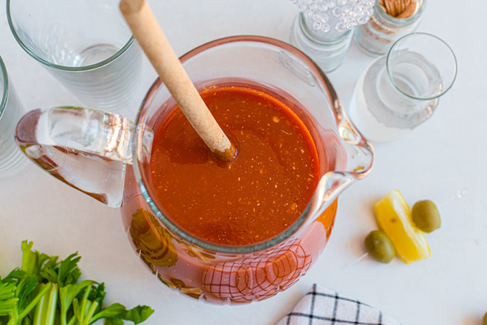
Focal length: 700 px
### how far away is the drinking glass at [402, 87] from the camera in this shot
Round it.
21 in

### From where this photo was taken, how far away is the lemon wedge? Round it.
21 in

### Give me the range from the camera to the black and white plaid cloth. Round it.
20 in

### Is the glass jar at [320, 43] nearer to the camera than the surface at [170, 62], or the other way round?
the surface at [170, 62]

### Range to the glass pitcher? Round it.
17 in

